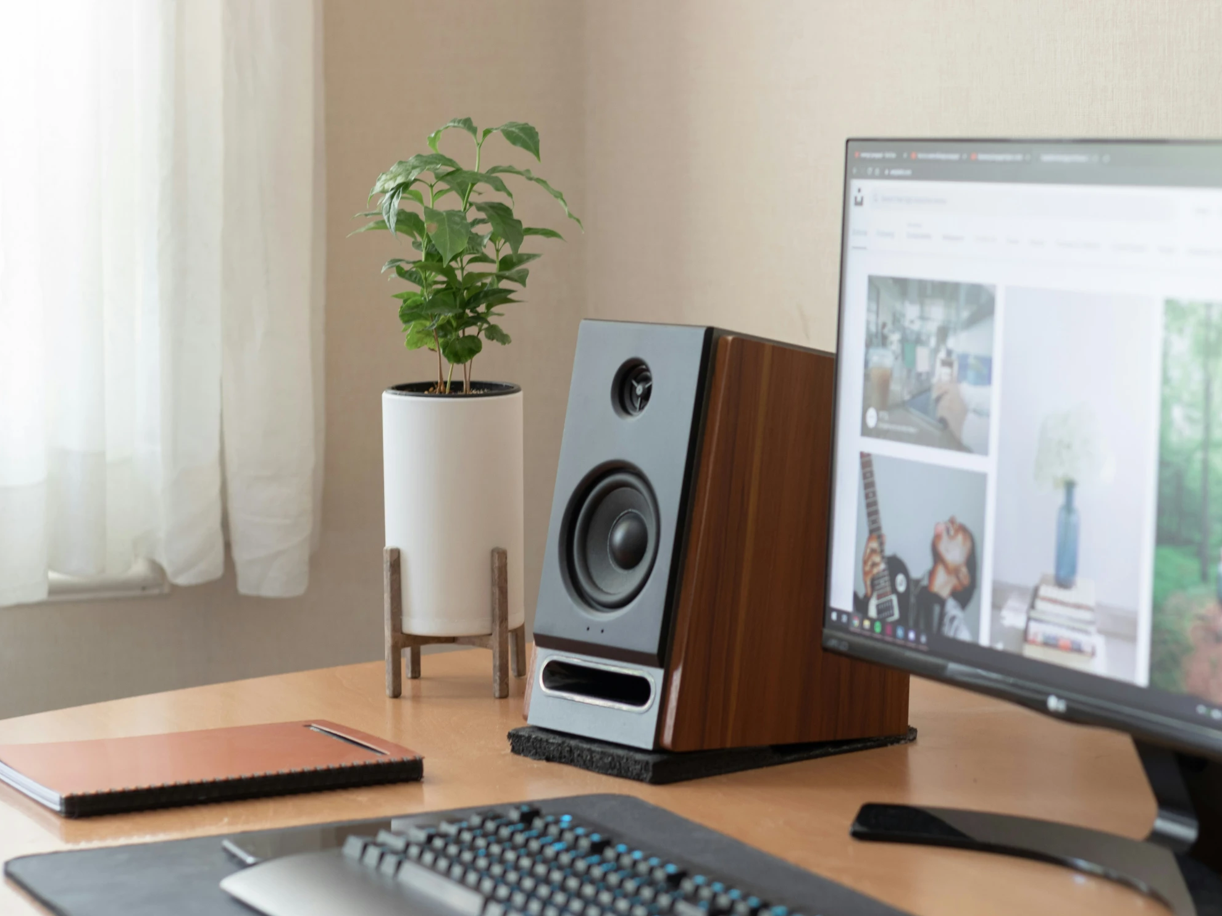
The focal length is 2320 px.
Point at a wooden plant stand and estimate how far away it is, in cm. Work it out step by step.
Position in the image: (489, 641)
Edge pixels: (386, 630), (523, 627)
Size in the image = √((523 − 386)² + (630 − 627)²) = 137 px
Physical size ≈ 8.5 cm
Distance = focal length × physical size / size in the image = 2320 × 8.5 / 137 = 143.9 cm
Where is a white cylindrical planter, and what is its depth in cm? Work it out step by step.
Position in the image: (454, 502)
Edge pixels: (454, 395), (454, 634)
Size in the image = 634 − 395 = 239 px
Physical size ≈ 14.8 cm
Distance = focal length × physical size / size in the image = 2320 × 14.8 / 239 = 143.7 cm
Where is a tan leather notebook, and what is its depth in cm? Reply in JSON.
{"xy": [199, 765], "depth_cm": 125.3}
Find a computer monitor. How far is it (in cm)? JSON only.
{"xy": [1124, 436], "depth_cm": 108.2}
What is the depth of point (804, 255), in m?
1.666
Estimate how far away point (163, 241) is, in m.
1.770
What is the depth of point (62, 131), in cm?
173.5
